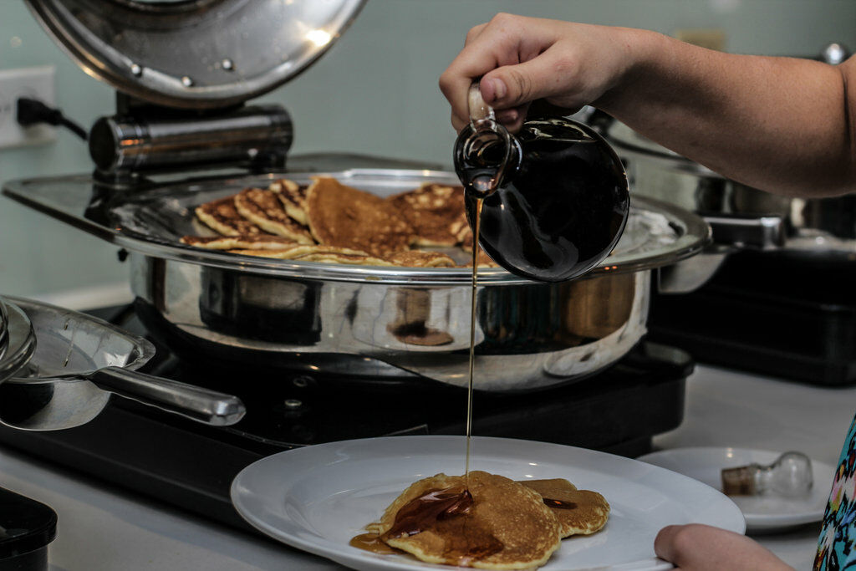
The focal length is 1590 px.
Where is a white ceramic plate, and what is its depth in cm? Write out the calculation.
Position in the image: (750, 504)
Edges: (640, 456), (823, 509)
Apparent size = √((823 − 640)² + (509 − 456)²) = 191 px
Physical size ≈ 14.0 cm
Distance from the camera = focal length × physical size / apparent size = 1590 × 14.0 / 191 = 116.5 cm
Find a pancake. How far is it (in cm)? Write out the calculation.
Position in the image: (298, 251)
Edges: (228, 251), (388, 262)
Apparent size = √((388 − 228)² + (262 − 251)²) = 160 px
Physical size ≈ 11.9 cm
Distance from the camera = focal length × physical size / apparent size = 1590 × 11.9 / 160 = 118.3 cm
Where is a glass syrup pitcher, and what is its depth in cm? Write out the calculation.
Position in the image: (542, 192)
Edges: (468, 124), (607, 254)
Apparent size = √((607 − 468)² + (254 − 124)²) = 190 px
Physical size ≈ 11.2 cm
Distance from the camera = focal length × physical size / apparent size = 1590 × 11.2 / 190 = 93.7 cm
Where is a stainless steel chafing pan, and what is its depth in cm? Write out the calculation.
Position in the image: (389, 298)
Edges: (133, 281), (646, 315)
Apparent size = √((646 − 133)² + (315 − 281)²) = 514 px
Physical size ≈ 35.1 cm
Distance from the camera = focal length × physical size / apparent size = 1590 × 35.1 / 514 = 108.6 cm
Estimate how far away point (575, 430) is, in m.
1.137
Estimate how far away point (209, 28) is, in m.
1.384
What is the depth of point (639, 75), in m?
1.013
